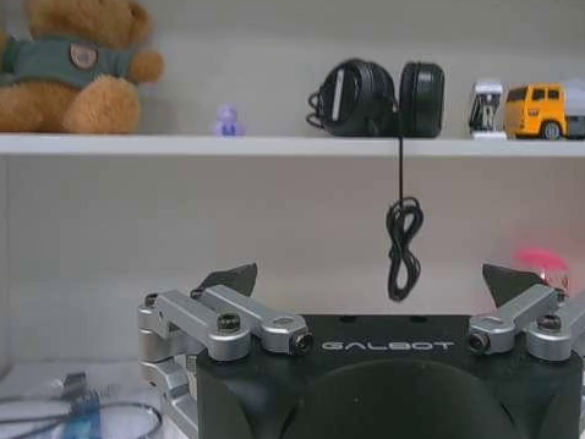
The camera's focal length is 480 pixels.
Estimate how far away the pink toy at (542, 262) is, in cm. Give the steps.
Real size ≈ 8.5 cm
Endpoints: (522, 249), (568, 279)
Apparent size = √((568 − 522)² + (279 − 249)²) = 55 px
Distance = focal length × real size / apparent size = 480 × 8.5 / 55 = 74.2 cm
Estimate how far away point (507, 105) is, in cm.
73.6
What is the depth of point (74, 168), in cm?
69.0
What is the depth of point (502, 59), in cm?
81.8
